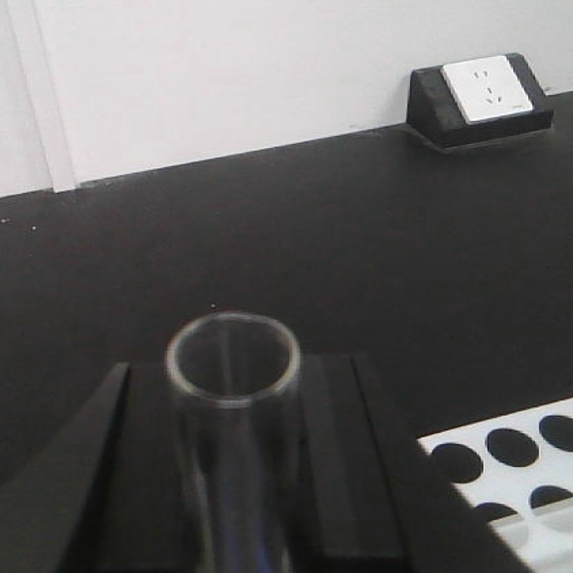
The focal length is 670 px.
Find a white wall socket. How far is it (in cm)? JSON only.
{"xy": [486, 87], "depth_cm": 80.1}
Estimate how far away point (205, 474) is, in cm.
8.9
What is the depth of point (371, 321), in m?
0.538
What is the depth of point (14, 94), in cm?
70.0
